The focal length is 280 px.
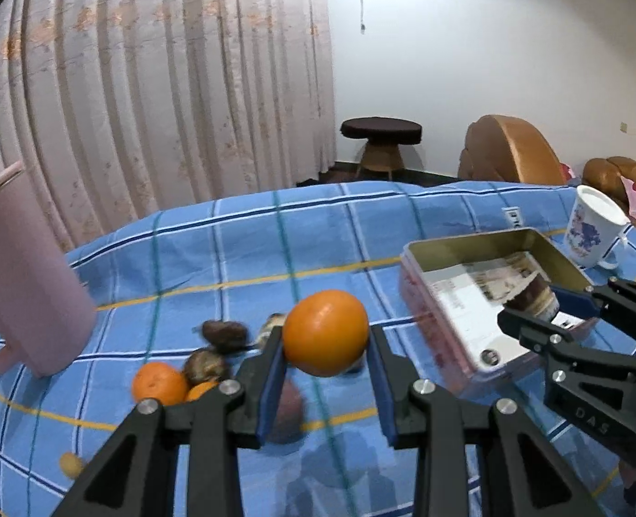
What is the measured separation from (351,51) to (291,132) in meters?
0.991

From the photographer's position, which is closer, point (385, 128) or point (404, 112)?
point (385, 128)

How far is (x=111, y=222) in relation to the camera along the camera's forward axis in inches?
30.55

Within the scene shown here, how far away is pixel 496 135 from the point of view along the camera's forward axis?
3.588 feet

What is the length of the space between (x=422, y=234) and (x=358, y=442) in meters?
0.230

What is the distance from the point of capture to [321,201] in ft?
1.027

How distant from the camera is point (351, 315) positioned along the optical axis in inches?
4.03

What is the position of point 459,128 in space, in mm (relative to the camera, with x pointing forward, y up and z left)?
(1961, 1113, -1189)

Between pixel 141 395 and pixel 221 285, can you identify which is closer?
pixel 141 395

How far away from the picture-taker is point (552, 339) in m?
0.100

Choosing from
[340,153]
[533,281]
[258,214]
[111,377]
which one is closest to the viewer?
[533,281]

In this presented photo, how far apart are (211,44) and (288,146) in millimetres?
969

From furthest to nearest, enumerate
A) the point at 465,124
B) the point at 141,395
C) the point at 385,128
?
the point at 465,124, the point at 385,128, the point at 141,395

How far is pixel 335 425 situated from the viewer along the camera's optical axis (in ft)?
0.554

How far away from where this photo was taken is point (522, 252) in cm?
29.2

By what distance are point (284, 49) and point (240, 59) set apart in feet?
1.776

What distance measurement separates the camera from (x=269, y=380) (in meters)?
0.082

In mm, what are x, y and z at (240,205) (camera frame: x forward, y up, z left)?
(314, 62, 91)

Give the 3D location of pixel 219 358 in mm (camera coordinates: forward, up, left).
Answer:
(200, -78, 78)

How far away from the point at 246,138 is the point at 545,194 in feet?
4.265

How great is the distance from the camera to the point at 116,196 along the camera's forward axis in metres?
0.743

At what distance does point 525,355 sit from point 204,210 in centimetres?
35.0

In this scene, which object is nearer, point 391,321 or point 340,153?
point 391,321
